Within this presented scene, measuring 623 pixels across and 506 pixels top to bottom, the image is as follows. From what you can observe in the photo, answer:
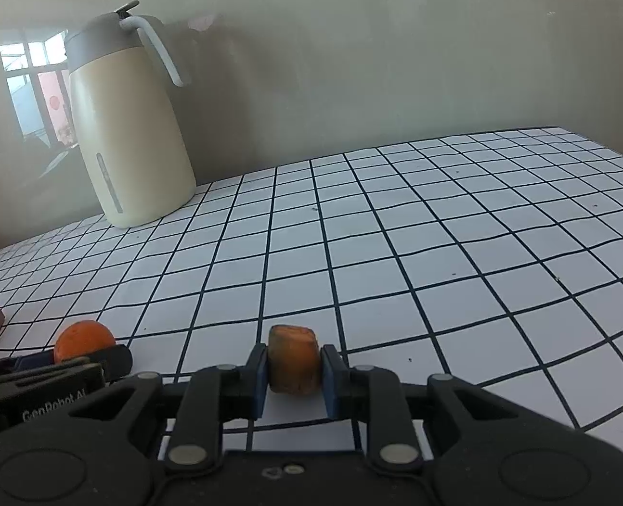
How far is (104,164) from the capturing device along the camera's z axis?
0.365 metres

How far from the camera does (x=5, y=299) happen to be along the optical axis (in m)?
0.321

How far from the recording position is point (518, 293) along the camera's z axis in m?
0.188

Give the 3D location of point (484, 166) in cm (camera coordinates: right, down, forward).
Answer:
(19.4, -9.8, 36.3)

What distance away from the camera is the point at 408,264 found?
0.236 m

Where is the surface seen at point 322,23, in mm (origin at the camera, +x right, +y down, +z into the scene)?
(18, -318, 426)

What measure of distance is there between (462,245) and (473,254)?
0.54 inches

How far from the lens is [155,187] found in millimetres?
398

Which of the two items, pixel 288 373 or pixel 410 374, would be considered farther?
pixel 410 374

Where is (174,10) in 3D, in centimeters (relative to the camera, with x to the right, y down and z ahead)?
(-19.0, -34.9, 40.1)

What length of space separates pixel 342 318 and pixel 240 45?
1.371 feet

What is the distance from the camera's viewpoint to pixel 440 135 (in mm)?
504

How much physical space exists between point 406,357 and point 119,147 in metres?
0.372

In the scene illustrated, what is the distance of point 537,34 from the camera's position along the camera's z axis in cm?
41.8

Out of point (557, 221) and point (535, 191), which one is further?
point (535, 191)

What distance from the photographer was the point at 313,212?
13.36 inches

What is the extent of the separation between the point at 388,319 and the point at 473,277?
65 mm

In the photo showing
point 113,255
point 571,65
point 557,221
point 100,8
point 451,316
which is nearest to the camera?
point 451,316

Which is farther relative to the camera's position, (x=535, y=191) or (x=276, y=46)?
(x=276, y=46)

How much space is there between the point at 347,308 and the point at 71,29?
582 mm

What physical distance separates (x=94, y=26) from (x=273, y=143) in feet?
0.988

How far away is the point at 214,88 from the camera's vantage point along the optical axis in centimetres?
46.3

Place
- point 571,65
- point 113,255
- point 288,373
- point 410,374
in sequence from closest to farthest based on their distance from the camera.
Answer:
point 288,373 → point 410,374 → point 113,255 → point 571,65
